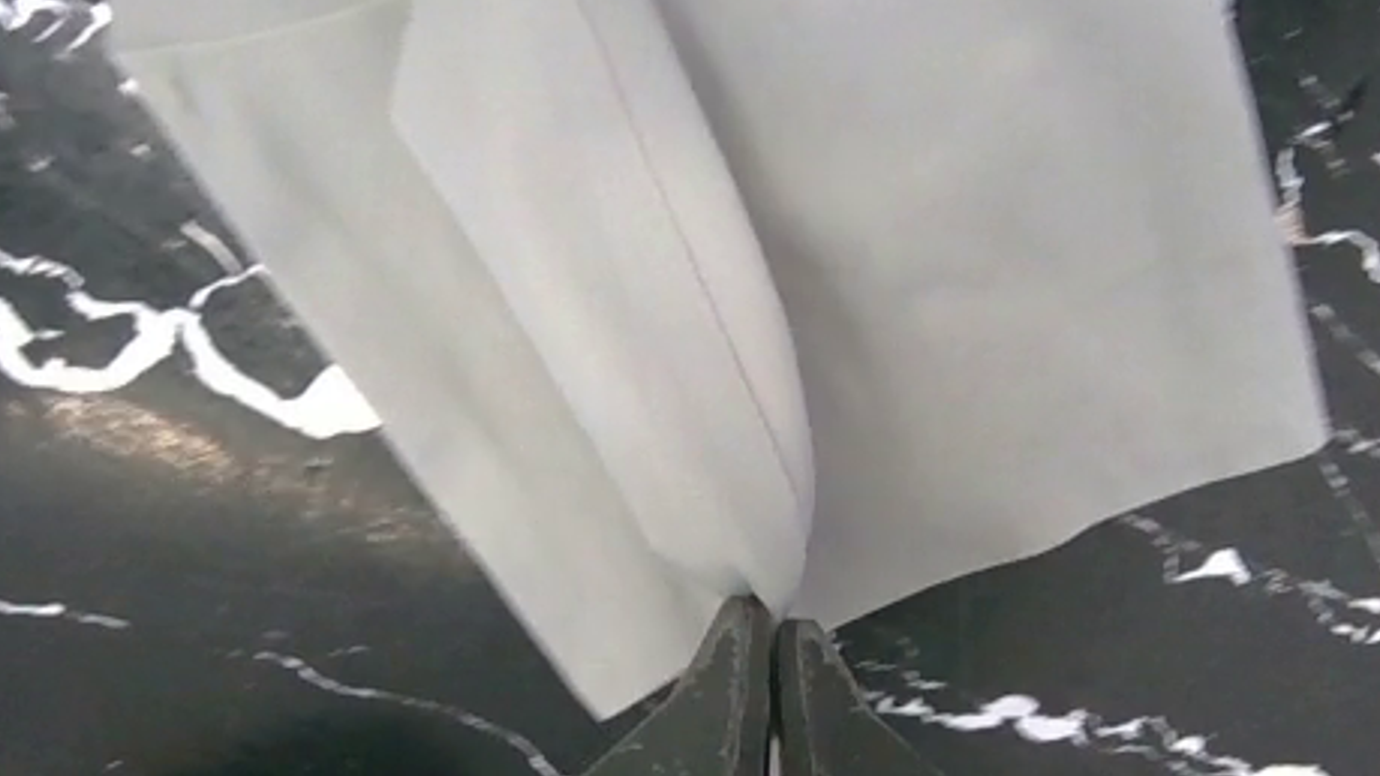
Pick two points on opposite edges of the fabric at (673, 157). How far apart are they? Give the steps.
Physical span ≈ 14.9 cm
Edges: (263, 255), (1226, 27)
Span in the image = √((1226 − 263)² + (255 − 27)²) = 990 px
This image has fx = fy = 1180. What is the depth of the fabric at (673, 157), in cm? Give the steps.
Depth = focal length × physical span ÷ span in the image = 1180 × 14.9 ÷ 990 = 17.8 cm
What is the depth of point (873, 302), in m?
0.18
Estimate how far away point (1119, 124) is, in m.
0.18
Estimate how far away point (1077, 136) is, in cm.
17.7
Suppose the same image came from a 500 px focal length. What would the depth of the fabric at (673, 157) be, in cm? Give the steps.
Depth = focal length × physical span ÷ span in the image = 500 × 14.9 ÷ 990 = 7.5 cm
